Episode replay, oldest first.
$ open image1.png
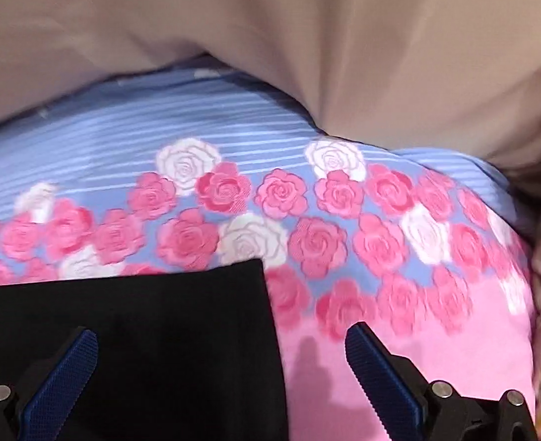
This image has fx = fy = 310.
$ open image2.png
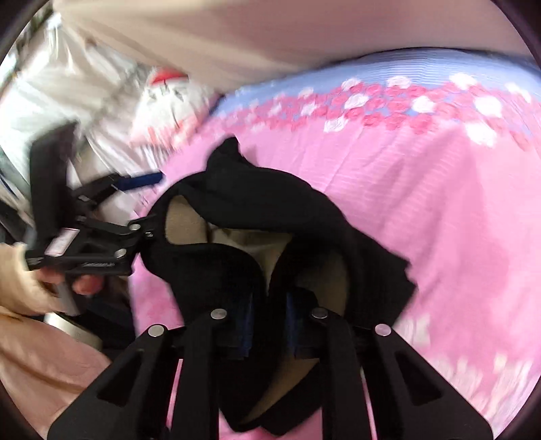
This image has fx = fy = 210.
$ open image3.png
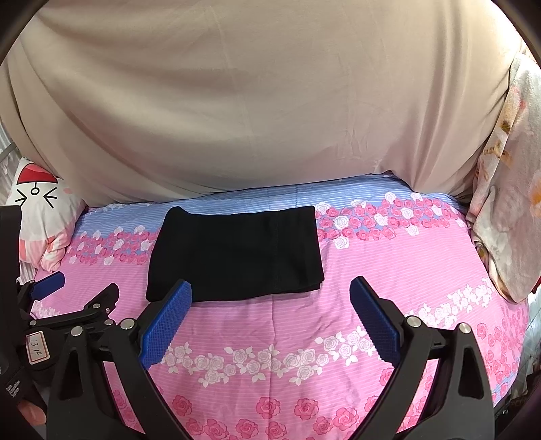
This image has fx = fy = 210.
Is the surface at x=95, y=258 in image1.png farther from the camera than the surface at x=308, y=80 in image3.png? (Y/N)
N

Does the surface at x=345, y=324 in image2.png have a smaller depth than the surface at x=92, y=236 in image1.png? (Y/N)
Y

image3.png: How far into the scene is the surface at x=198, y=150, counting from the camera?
35.0 cm

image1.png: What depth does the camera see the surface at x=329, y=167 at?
18.1 cm

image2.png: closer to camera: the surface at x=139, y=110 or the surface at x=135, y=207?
The surface at x=139, y=110

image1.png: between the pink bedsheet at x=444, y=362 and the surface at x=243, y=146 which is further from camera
The surface at x=243, y=146

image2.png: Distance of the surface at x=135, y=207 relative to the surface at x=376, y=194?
101.7 cm

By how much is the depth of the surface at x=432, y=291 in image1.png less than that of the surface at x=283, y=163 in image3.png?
24.5 cm

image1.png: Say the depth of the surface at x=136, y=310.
13.0 cm

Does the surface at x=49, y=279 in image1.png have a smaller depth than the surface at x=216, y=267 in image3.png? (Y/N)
Y

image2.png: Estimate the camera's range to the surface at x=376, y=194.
16.0 cm

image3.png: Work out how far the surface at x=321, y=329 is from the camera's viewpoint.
28.7 cm

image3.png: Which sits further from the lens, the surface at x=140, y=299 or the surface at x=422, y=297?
The surface at x=140, y=299

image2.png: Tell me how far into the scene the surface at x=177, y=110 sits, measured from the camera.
66.0 cm

